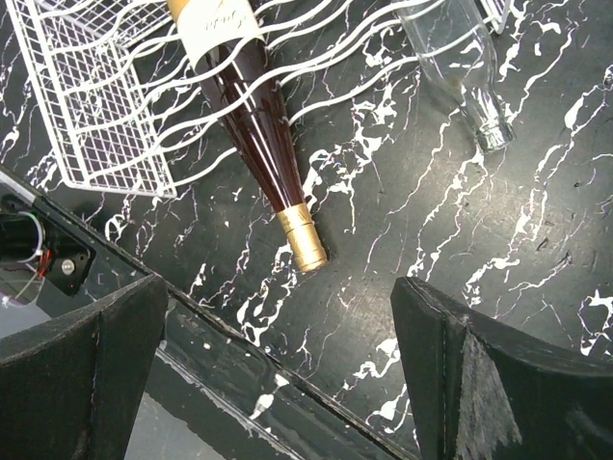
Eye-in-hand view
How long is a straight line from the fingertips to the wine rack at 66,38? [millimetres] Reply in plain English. roughly 410 mm
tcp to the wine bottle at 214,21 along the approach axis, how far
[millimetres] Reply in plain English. 305 mm.
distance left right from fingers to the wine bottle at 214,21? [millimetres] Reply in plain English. That's 66 mm to the left.
